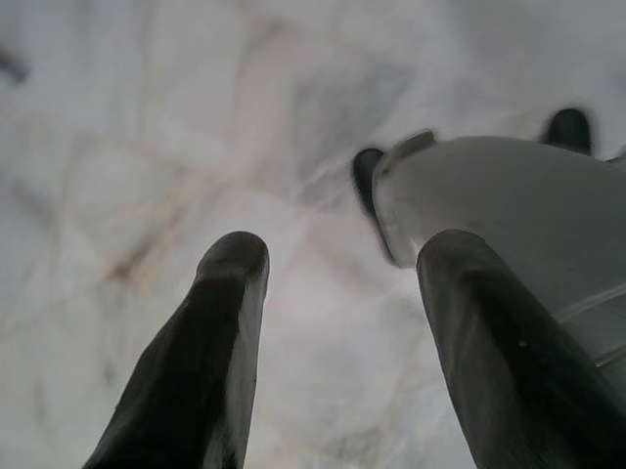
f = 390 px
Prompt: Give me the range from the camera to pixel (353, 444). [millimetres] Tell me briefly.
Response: Close to 652mm.

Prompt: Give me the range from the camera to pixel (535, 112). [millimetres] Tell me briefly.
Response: Close to 530mm.

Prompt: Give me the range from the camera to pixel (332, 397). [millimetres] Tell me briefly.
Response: Close to 631mm.

